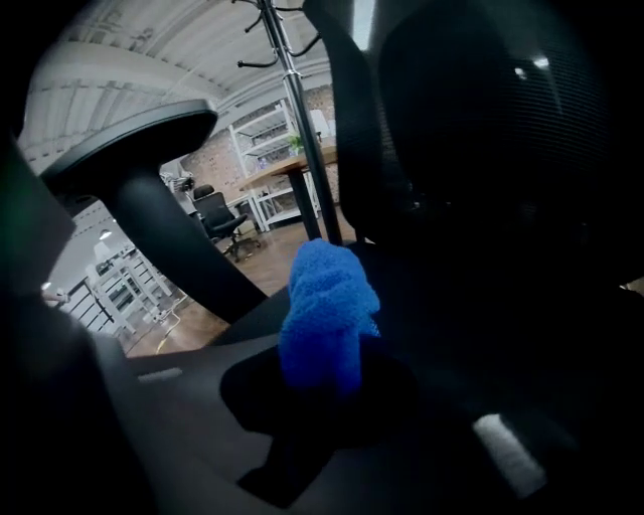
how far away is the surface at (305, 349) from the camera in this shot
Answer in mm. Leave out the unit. 63
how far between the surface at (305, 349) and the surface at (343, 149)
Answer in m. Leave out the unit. 0.188
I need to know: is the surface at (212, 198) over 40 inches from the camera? yes
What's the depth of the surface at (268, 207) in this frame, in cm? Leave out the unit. 283.2
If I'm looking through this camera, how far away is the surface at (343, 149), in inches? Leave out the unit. 5.9
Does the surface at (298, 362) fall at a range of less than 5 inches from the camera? yes
